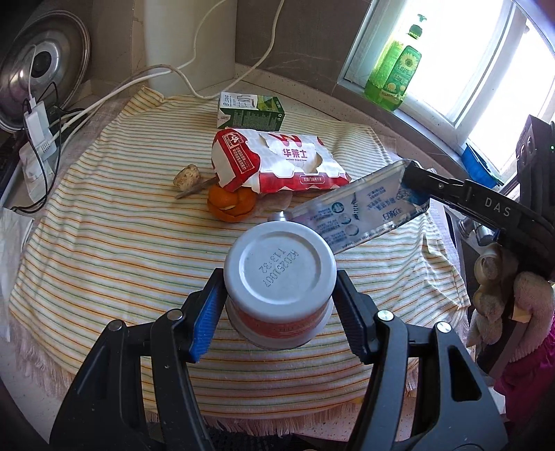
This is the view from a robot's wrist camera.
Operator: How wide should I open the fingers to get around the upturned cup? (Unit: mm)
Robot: I'd say 51 mm.
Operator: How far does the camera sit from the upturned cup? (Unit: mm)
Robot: The upturned cup sits about 98 mm away.
